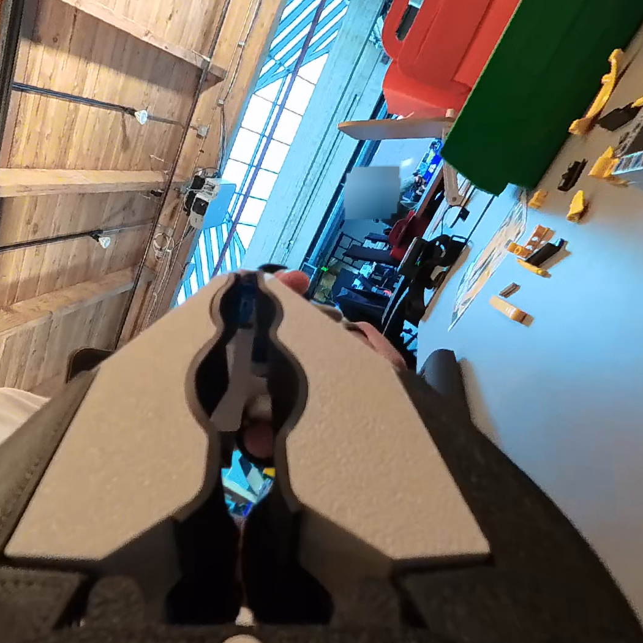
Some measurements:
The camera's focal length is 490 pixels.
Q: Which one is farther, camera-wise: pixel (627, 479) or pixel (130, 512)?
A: pixel (627, 479)
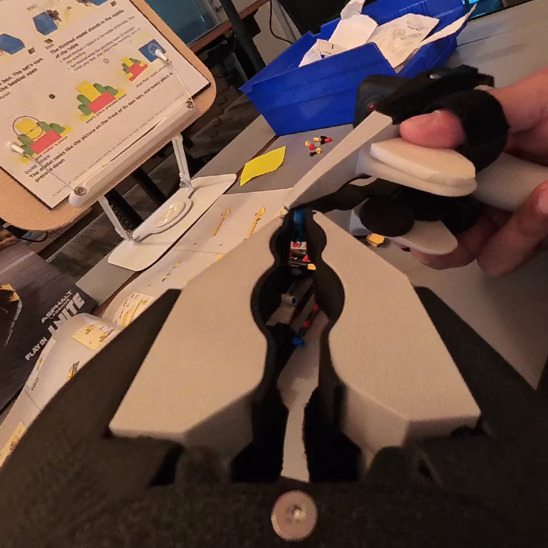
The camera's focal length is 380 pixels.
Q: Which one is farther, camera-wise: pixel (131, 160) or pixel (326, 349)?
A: pixel (131, 160)
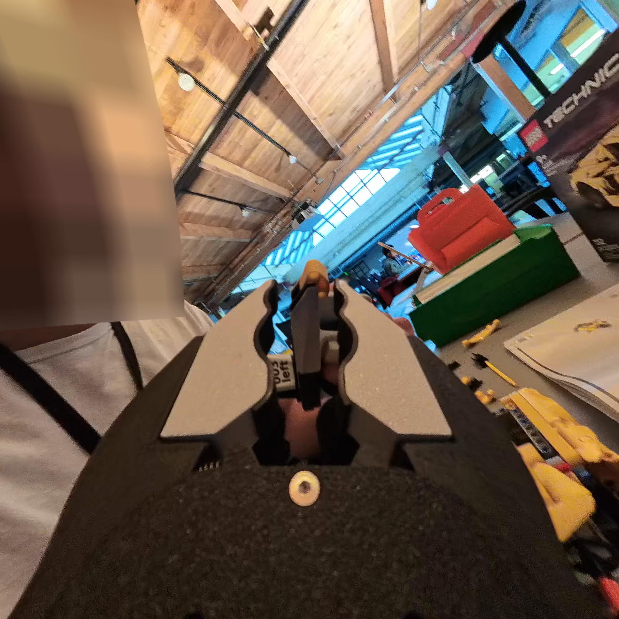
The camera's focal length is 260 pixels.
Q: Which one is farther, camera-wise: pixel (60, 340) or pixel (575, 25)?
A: pixel (575, 25)
